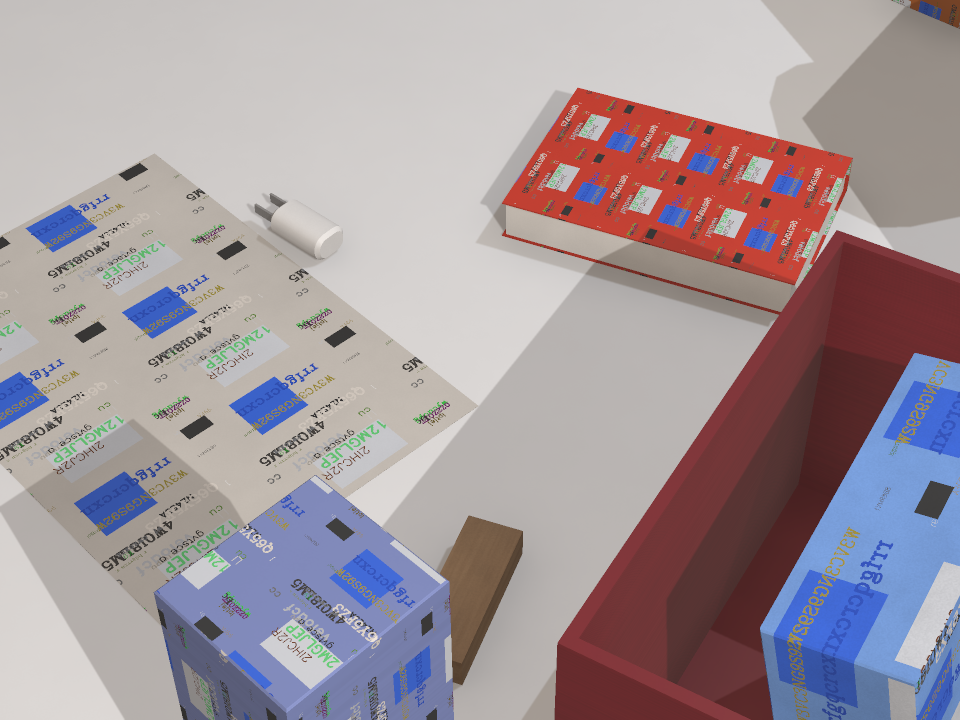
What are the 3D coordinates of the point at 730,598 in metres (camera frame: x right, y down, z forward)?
(0.122, 0.116, 0.857)

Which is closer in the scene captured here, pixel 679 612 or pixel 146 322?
pixel 679 612

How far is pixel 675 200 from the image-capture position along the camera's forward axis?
3.375 feet

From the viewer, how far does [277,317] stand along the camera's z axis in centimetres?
100.0

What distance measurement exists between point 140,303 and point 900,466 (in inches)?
18.88

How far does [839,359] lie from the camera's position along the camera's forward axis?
83.5 cm

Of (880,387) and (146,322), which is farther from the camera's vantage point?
(146,322)

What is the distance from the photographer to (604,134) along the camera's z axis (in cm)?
107.2

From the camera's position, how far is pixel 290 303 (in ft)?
3.307

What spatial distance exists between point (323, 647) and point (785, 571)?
1.116ft

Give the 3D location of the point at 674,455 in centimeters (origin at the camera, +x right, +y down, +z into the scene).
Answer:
(10.2, 5.0, 92.5)

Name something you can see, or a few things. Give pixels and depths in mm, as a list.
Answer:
- book (678, 199): 1029 mm
- plug (303, 227): 1027 mm

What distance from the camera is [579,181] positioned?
104.1 centimetres

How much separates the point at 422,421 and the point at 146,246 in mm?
218

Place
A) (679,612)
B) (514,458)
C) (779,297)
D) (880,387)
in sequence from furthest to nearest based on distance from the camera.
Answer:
1. (779,297)
2. (514,458)
3. (880,387)
4. (679,612)

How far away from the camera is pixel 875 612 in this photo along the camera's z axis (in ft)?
2.152

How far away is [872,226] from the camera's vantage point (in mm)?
1051

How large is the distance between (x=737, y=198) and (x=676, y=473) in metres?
0.371
